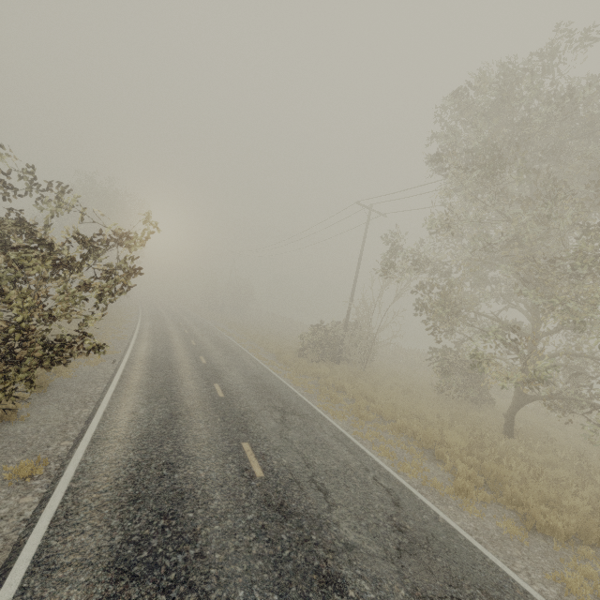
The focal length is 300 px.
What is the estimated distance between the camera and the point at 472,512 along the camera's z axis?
697 centimetres

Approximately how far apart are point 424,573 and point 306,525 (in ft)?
6.47

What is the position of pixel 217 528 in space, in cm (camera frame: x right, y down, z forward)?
(-136, 375, 493)

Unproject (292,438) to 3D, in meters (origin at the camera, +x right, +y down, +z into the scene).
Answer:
(-0.20, 4.00, 8.69)

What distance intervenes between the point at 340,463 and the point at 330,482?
41.3 inches

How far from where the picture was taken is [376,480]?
23.9 feet

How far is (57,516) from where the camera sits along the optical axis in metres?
4.79

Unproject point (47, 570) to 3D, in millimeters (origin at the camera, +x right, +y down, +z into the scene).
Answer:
(-3287, 3518, 3902)

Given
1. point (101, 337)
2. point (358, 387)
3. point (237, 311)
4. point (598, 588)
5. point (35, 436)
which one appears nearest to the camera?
point (598, 588)

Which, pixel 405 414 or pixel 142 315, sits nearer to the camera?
pixel 405 414

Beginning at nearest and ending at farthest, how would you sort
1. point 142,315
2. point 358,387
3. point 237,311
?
point 358,387
point 142,315
point 237,311

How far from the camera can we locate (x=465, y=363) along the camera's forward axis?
14953 millimetres

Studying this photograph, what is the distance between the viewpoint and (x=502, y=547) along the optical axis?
599 centimetres

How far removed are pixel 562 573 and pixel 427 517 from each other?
227 centimetres

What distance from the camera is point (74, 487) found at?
5445 millimetres

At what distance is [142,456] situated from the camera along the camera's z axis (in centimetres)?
666

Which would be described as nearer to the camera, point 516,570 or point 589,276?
point 516,570

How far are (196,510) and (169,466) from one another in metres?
1.53

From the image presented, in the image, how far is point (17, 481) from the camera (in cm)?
557

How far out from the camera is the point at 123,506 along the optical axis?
5.13m

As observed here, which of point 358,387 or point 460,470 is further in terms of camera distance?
point 358,387

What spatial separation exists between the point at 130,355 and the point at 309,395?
9195 millimetres
